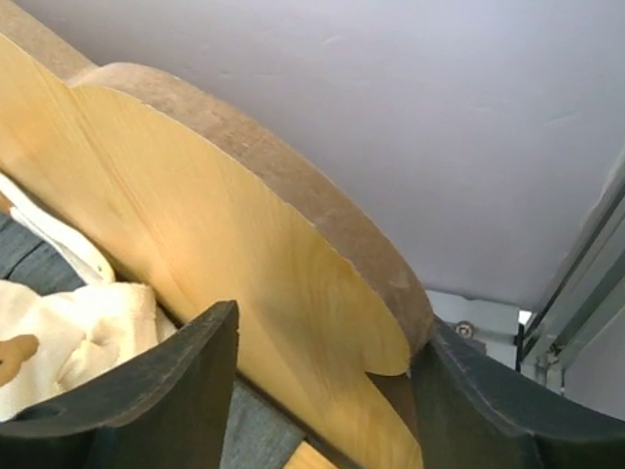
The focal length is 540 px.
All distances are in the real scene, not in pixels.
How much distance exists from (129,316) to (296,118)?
0.407 feet

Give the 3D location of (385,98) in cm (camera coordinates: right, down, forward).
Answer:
(3.3, -6.0, 23.9)

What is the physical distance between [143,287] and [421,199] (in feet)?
0.498

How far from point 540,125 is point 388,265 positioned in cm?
15.1

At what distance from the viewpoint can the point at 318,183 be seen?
0.110 m

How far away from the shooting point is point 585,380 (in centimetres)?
29.9

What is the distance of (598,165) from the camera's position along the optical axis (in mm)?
236

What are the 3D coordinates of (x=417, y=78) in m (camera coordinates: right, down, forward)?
(0.044, -0.065, 0.226)

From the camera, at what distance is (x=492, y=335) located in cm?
35.1

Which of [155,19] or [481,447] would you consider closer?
[481,447]

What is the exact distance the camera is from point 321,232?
108 mm

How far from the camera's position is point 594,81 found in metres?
0.202

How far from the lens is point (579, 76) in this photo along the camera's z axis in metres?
0.201

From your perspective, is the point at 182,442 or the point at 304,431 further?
the point at 304,431

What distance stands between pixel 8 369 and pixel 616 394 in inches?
11.15

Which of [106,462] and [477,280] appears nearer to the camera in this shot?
[106,462]

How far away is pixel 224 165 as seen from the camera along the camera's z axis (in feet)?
0.366

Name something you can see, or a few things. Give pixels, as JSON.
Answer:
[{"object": "headboard", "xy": [207, 198]}]
